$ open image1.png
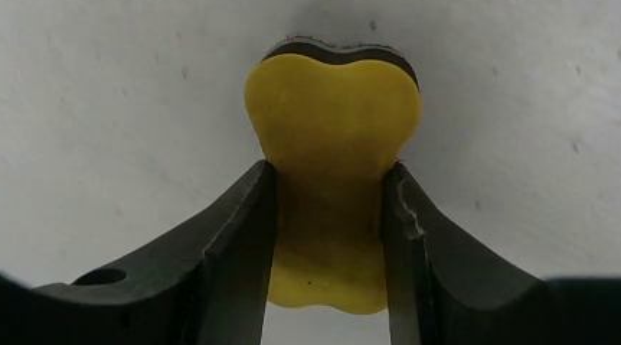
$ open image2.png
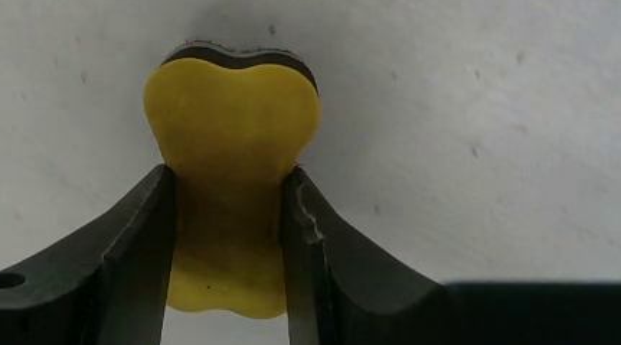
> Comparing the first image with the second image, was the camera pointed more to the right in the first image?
no
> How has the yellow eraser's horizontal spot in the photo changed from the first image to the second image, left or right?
left
